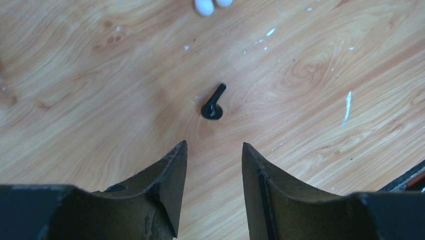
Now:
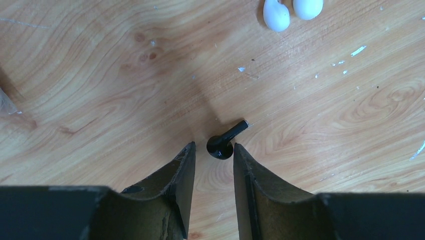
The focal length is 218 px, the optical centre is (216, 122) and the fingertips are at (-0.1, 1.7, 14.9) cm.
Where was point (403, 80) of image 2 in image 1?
[311, 54]
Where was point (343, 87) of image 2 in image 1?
[267, 60]
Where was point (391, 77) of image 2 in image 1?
[301, 52]
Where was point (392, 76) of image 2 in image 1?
[301, 51]
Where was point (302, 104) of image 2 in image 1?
[239, 75]
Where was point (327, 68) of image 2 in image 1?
[251, 46]
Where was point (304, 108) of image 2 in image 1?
[242, 79]
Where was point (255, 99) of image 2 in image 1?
[201, 72]
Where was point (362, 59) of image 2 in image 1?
[275, 38]
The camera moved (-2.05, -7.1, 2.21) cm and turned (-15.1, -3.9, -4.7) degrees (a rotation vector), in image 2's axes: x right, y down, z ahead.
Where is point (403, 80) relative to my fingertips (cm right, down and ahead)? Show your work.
Match in image 1: (311, 54)
Lens distortion: small
Corrected for the turn = (311, 54) rotated by (15.1, 3.9, 4.7) degrees = (352, -10)
Parallax in y = -10 - 80 = -90 px
Pixels from centre = -10 - 122 = -132 px
Depth = (focal length * move down - pixels from centre * move ahead) / parallax = (218 * (-7.1) - (-132) * 2.21) / (-90) = (-1547.8 - (-291.72)) / (-90) = -1256.08 / (-90) = 14.0 cm
Right of the camera ~ 12.2 cm
Down from the camera ~ -2.7 cm
Offset = (right, down, depth) - fingertips = (12.2, -2.7, 14.0) - (-0.1, 1.7, 14.9) = (12.3, -4.4, -0.9) cm
If I closed now, would that point be between the fingertips? no
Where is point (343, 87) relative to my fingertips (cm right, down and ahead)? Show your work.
Match in image 1: (267, 60)
Lens distortion: small
Corrected for the turn = (267, 60) rotated by (15.1, 3.9, 4.7) degrees = (298, -5)
Parallax in y = -5 - 87 = -92 px
Pixels from centre = -5 - 122 = -127 px
Depth = (focal length * move down - pixels from centre * move ahead) / parallax = (218 * (-7.1) - (-127) * 2.21) / (-92) = (-1547.8 - (-280.67)) / (-92) = -1267.13 / (-92) = 13.8 cm
Right of the camera = (x - centre x) * depth / focal length = (343 - 216) * 13.8 / 218 = 8.0 cm
Down from the camera = (y - centre y) * depth / focal length = (87 - 122) * 13.8 / 218 = -2.2 cm
Offset = (right, down, depth) - fingertips = (8.0, -2.2, 13.8) - (-0.1, 1.7, 14.9) = (8.1, -3.9, -1.1) cm
If I closed now, would that point be between the fingertips? no
